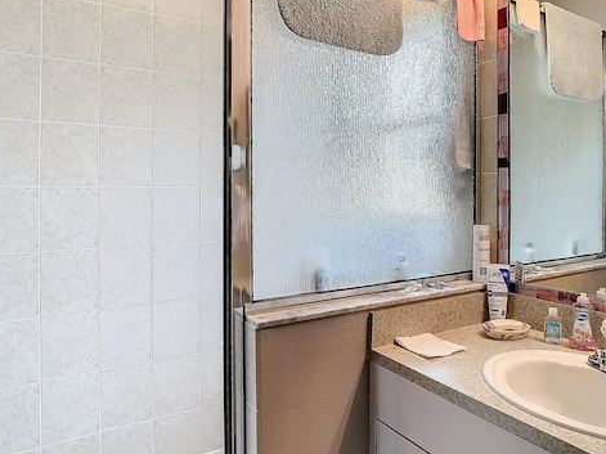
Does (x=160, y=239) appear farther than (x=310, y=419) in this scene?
Yes

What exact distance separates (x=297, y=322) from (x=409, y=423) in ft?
1.30

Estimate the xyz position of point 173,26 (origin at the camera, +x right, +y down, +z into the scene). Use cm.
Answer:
(-58, -91, 207)

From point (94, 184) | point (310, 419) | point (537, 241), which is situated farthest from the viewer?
point (94, 184)

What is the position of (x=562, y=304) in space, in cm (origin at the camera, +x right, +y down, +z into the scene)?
(81, 24, 136)

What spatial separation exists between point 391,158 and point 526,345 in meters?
0.69

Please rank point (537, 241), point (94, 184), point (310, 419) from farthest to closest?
point (94, 184) > point (537, 241) > point (310, 419)

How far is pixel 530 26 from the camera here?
1.45m

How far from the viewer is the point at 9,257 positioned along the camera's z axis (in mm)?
1829

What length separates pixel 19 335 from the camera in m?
1.87

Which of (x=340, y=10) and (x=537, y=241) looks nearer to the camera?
(x=340, y=10)

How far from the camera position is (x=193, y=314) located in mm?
2215

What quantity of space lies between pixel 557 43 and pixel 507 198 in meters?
0.53

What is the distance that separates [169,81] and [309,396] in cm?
152

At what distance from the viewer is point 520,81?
150 centimetres

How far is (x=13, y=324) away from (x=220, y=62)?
1.40m

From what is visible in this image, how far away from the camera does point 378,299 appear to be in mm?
1339

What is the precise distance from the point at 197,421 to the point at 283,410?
122 cm

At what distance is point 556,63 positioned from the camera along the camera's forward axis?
1.40 meters

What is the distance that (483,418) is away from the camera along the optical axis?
975mm

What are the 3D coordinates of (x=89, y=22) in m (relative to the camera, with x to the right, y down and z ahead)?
(-0.86, -0.83, 1.89)

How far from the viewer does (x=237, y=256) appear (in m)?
1.20

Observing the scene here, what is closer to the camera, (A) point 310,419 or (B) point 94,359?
(A) point 310,419
